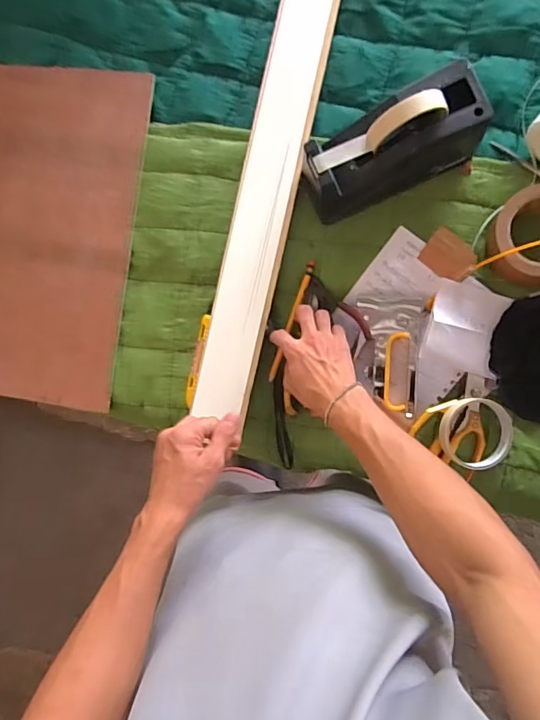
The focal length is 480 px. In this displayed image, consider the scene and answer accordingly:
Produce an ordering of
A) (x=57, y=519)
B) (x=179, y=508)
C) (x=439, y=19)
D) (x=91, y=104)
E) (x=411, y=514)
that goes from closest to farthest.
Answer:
(x=411, y=514) → (x=179, y=508) → (x=439, y=19) → (x=91, y=104) → (x=57, y=519)

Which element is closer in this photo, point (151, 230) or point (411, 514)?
point (411, 514)

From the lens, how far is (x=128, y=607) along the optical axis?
39.2cm

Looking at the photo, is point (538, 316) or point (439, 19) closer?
point (538, 316)

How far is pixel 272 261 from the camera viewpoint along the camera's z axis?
0.607 meters

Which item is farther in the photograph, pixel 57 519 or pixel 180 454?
pixel 57 519

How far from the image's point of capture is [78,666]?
1.184 ft

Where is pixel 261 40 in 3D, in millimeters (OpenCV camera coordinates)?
(-8, -420, 659)

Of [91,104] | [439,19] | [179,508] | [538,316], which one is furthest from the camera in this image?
[91,104]

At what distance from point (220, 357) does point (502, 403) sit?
1.157 ft

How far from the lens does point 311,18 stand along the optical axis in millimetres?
621

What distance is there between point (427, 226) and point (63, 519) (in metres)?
1.830

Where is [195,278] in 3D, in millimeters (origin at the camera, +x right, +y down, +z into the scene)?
(-97, -107, 654)

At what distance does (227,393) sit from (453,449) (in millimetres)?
285

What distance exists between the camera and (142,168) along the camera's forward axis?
2.184 ft

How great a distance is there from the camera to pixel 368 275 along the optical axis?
0.611m

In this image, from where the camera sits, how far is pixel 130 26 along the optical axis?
69.3 centimetres

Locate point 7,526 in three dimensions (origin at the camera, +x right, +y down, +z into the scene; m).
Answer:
(-0.985, 0.633, 1.825)

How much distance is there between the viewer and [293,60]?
621 mm

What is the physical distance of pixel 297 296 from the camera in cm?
61.8

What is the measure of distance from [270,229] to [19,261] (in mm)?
365

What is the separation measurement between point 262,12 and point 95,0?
23.5 cm

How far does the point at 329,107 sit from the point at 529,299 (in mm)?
352
